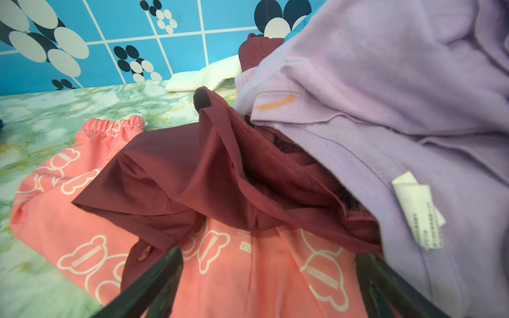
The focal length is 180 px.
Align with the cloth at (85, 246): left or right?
Left, as far as I can tell.

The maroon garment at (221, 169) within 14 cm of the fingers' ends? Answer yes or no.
Yes

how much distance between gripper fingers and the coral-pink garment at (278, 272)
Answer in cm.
It's 4.9 cm.

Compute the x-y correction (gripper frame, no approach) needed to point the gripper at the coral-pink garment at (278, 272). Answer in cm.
The gripper should go 0.9 cm to the right and 4.4 cm down.

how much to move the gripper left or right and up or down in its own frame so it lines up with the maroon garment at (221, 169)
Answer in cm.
To center the maroon garment at (221, 169) on the tool axis, the gripper moves 3.0 cm to the left and 2.4 cm up.

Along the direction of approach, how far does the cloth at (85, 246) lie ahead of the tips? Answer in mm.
Roughly 49 mm.

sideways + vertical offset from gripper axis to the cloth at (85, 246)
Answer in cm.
The in-plane displacement from the gripper axis to the cloth at (85, 246) amounts to 16.4 cm to the left and 5.5 cm down.

